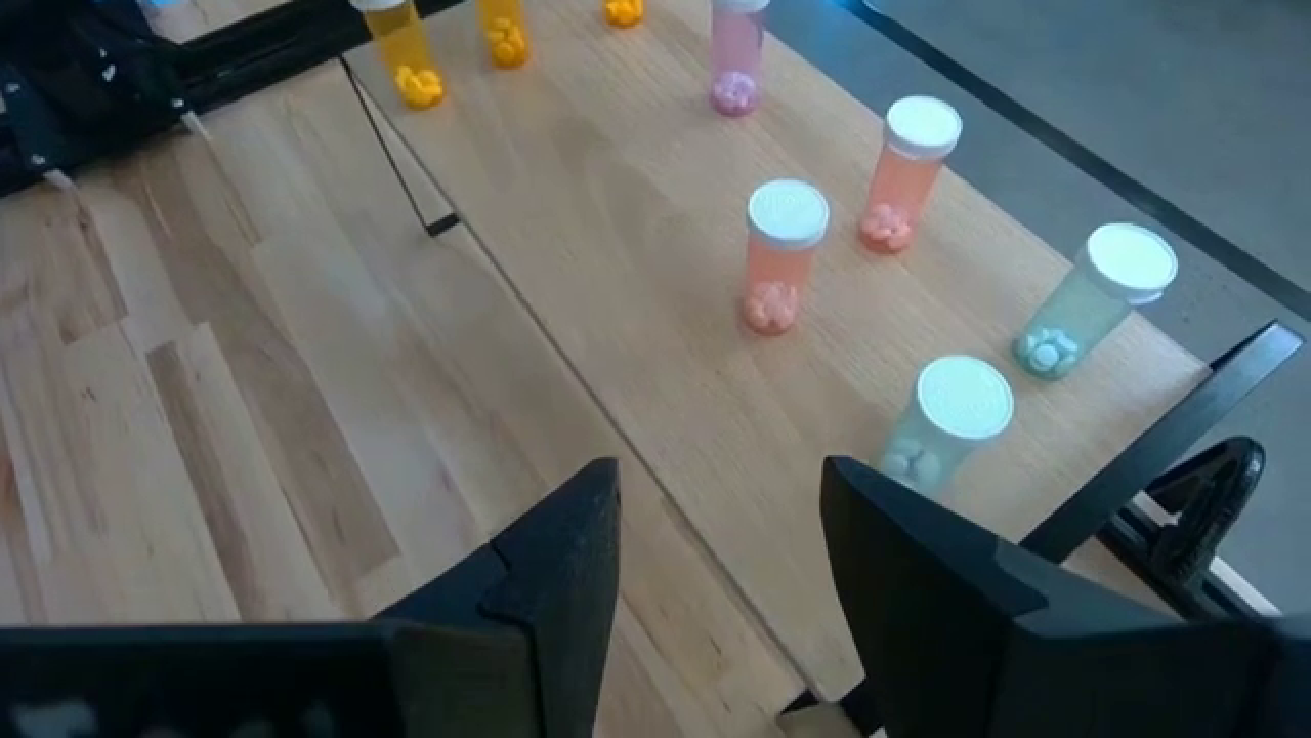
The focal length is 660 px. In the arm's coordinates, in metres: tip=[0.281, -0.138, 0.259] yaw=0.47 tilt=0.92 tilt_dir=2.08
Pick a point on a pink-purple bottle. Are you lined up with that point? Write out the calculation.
Pink-purple bottle: pixel (732, 50)
Where the gripper would land if it went straight down: (715, 686)
Offset right in the picture ≈ 0.013 m
Offset up in the picture ≈ 0.239 m
Picture right, in the arm's axes = (cos(yaw), sin(yaw)) = (cos(0.47), sin(0.47)) = (0.892, 0.453)
Picture up, in the arm's axes = (-sin(yaw), cos(yaw)) = (-0.453, 0.892)
Move = offset right · picture right + offset up · picture up = 0.013 · (0.892, 0.453) + 0.239 · (-0.453, 0.892) = (-0.097, 0.219) m
Goal = tip + move = (0.281, -0.138) + (-0.097, 0.219) = (0.184, 0.081) m
Distance to move = √((-0.097)² + 0.219²) = 0.240 m
Lined up (within 0.02 m)? 0.240 ≥ 0.02, so no
